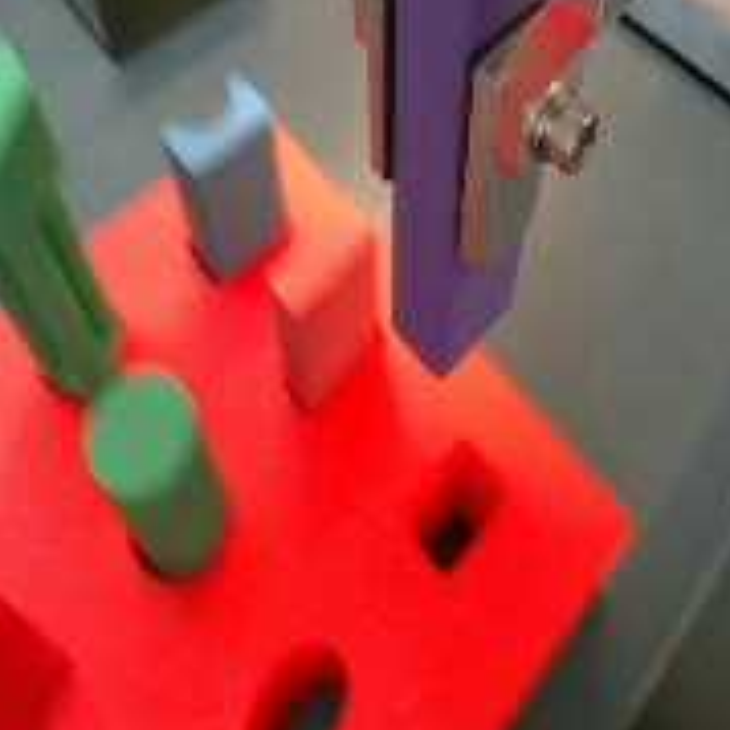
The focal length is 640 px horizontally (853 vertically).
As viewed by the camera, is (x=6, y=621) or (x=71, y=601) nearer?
(x=6, y=621)

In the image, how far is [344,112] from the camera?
0.40m

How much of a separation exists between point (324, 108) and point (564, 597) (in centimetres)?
27.1

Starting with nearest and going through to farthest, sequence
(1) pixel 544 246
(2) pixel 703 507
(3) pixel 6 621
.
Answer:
(3) pixel 6 621 → (2) pixel 703 507 → (1) pixel 544 246

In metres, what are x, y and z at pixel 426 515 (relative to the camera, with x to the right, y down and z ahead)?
(0.025, 0.045, 0.257)

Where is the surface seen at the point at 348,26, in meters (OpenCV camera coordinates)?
(-0.011, -0.175, 0.432)

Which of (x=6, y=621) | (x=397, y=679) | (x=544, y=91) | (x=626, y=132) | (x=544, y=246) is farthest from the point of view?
(x=626, y=132)

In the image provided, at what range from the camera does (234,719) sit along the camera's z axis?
212 millimetres

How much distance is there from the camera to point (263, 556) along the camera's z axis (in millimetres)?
233

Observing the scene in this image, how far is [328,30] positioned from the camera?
0.43 meters

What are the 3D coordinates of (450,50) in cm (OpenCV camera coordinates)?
(1.6, -4.3, 11.3)

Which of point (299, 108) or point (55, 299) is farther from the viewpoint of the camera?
point (299, 108)

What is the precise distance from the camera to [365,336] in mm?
259

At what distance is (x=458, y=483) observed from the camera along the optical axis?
264 millimetres

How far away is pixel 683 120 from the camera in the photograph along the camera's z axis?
0.39m

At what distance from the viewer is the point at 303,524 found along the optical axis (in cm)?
23.8

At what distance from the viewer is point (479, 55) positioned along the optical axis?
4.40 inches

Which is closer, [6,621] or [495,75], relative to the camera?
[495,75]

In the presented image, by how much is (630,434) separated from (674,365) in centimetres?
4.2

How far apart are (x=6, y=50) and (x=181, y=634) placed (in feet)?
0.49

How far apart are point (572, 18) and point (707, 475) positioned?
0.822 ft

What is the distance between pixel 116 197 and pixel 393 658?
0.858ft

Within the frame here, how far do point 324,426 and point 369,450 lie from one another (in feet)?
0.06
